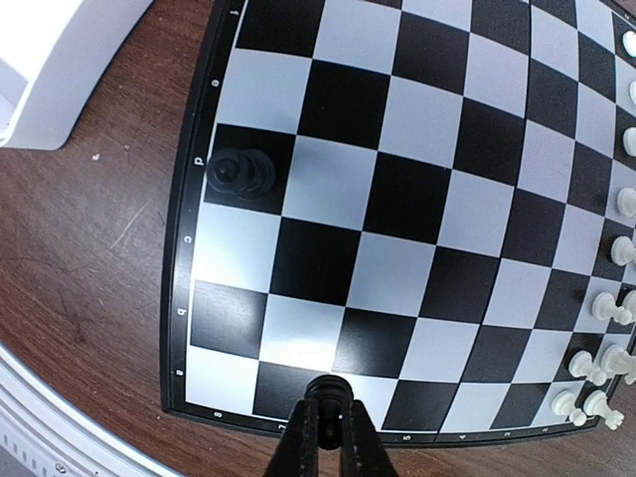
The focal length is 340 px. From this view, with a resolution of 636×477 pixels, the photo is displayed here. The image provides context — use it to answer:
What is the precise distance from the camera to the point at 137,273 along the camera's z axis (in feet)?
0.481

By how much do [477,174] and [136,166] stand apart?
0.496 feet

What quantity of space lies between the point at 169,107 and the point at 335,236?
0.095 metres

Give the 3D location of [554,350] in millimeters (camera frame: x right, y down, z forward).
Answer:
(123, 61, 143)

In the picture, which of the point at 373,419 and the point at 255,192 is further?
the point at 373,419

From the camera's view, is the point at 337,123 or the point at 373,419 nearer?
the point at 337,123

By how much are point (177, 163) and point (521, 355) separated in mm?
182

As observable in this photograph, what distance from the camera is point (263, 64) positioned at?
11.9 centimetres

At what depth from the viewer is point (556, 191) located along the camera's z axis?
0.130 m

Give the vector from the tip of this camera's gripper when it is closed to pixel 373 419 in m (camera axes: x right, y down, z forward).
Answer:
(0.022, 0.034, 0.053)

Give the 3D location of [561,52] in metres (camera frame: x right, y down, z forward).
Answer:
(0.118, -0.090, 0.120)

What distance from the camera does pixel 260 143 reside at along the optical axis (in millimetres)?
124

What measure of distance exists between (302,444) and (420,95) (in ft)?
0.410

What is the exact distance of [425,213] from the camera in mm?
130

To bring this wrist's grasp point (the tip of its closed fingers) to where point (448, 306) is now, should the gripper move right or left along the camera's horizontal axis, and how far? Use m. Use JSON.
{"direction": "right", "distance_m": 0.052}

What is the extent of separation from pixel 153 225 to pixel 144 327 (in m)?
0.053

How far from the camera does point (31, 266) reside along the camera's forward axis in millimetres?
144

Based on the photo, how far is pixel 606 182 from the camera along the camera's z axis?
0.130m

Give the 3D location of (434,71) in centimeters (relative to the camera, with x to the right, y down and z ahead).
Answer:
(4.5, -6.7, 12.1)

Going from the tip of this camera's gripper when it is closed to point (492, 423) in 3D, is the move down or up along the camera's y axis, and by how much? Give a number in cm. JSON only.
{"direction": "down", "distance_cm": 4.9}

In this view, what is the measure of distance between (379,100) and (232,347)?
11.8 cm

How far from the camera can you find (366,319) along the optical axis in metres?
0.136

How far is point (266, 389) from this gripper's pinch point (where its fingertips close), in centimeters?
5.7

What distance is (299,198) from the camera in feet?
0.418
